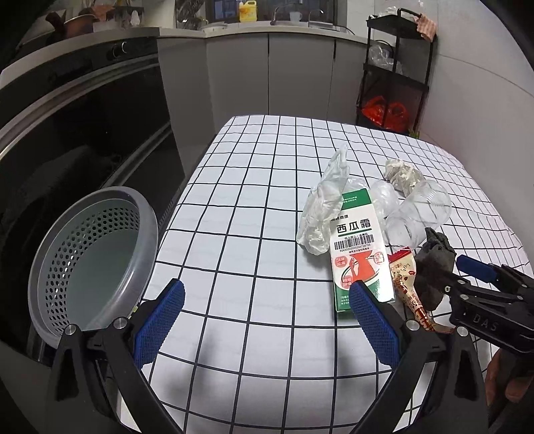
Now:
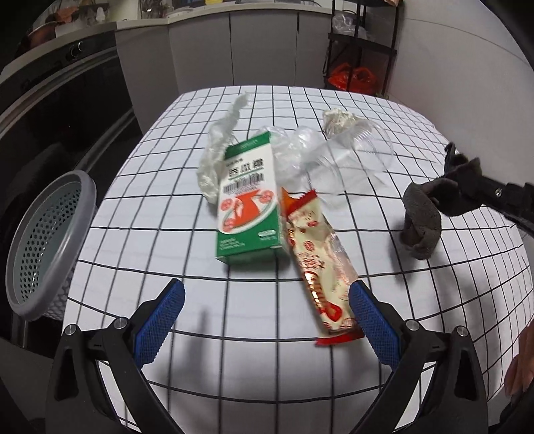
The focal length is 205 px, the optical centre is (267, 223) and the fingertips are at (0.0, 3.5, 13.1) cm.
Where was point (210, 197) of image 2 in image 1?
[317, 249]
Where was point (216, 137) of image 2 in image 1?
[333, 194]
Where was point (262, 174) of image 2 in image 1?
[372, 235]
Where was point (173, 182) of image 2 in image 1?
[258, 221]
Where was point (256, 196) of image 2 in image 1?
[370, 256]
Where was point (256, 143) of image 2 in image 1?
[357, 201]
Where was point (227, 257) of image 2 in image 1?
[347, 310]
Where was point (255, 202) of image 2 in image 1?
[370, 262]
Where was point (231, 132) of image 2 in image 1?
[342, 190]
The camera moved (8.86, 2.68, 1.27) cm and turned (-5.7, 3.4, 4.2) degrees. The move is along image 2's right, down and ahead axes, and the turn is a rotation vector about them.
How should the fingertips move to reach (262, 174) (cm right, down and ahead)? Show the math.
Match in image 1: (372, 235)
Lens distortion: too large to triangulate
Estimated depth ≈ 16.1 cm
Right of the camera = (x - centre x) * depth / focal length = (262 - 267) * 16.1 / 205 = -0.4 cm
Down from the camera = (y - centre y) * depth / focal length = (174 - 223) * 16.1 / 205 = -3.8 cm
From the fingertips = (right, down, depth) - fingertips = (-0.4, -3.8, 16.1) - (0.0, 3.5, 13.1) = (-0.4, -7.3, 3.0) cm
Between the fingers? no
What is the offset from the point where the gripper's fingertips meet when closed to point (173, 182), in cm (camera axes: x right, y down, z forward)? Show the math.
Match in image 1: (258, 221)
Lens distortion: too large to triangulate
Estimated depth ≈ 22.7 cm
Right of the camera ≈ -11.4 cm
Down from the camera ≈ -5.0 cm
From the fingertips = (right, down, depth) - fingertips = (-11.4, -5.0, 22.7) - (0.0, 3.5, 13.1) = (-11.4, -8.5, 9.6) cm
Between the fingers? no
